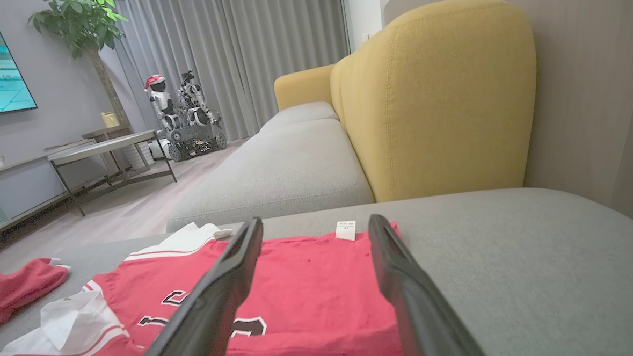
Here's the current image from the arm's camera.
> whats closer to the camera the garment at column 300, row 278 or the spot at pixel column 550, row 320
spot at pixel column 550, row 320
> whats closer to the camera the spot at pixel column 217, row 250 or the spot at pixel column 276, row 55
spot at pixel column 217, row 250
> whats closer to the camera the spot at pixel column 410, row 25 or the spot at pixel column 59, row 109
spot at pixel column 410, row 25
> whats closer to the camera the spot at pixel column 51, row 58 or the spot at pixel column 475, row 182
spot at pixel column 475, row 182
> Checking: how far is the garment at column 300, row 278 from the spot at pixel column 276, row 55? Give it in mm. Number only.
3717
